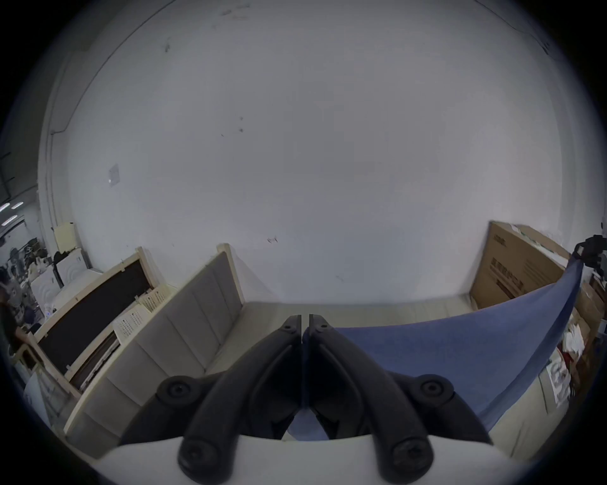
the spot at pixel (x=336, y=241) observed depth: 84.4 centimeters
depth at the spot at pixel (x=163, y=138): 72.8 centimeters
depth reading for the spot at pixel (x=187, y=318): 55.7 centimeters
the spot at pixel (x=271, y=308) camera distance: 98.2 centimeters
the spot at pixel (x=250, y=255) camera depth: 94.4 centimeters
